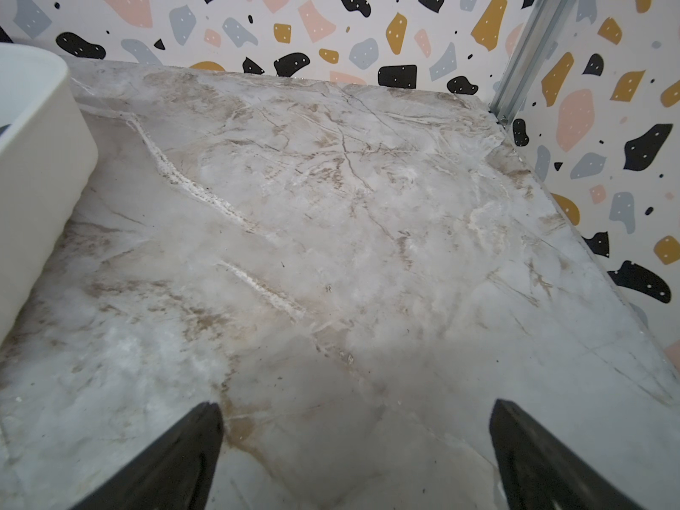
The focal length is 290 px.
Q: Lateral offset, tool tip to the shallow white plastic tub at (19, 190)? Reply in plain English.
A: The side-to-side move that centers the gripper on the shallow white plastic tub is 0.183 m to the left.
Q: by how far is the shallow white plastic tub above or below the gripper axis in the wrist cam image
Reply in plain English.
A: Looking through the wrist camera, the vertical separation between the gripper's forward line and the shallow white plastic tub is 0.048 m up.
Q: What's the forward offset of the shallow white plastic tub from the fingertips along the tool axis? Reply in plain English.
A: Along the tool axis, the shallow white plastic tub sits beyond the tool tip by 0.087 m.
